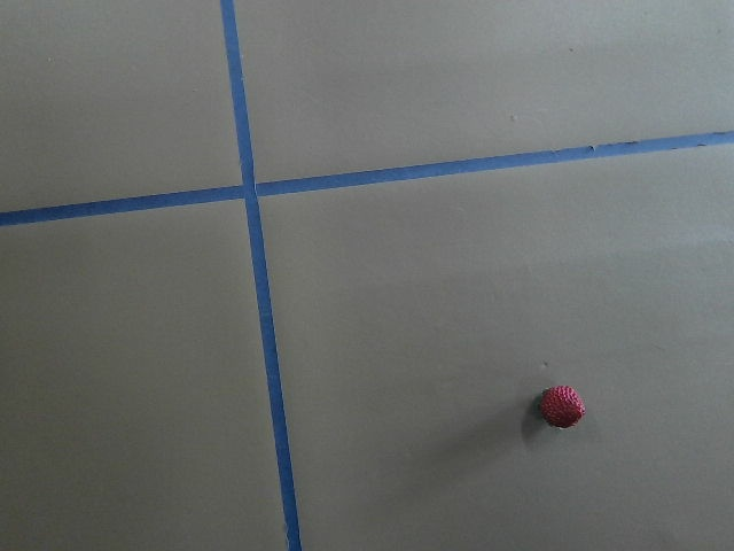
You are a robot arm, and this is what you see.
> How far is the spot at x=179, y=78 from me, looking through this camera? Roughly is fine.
39cm
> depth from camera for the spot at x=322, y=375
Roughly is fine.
39cm
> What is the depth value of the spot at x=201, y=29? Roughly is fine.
39cm
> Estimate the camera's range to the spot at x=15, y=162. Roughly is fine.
38cm
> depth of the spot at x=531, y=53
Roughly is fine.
41cm
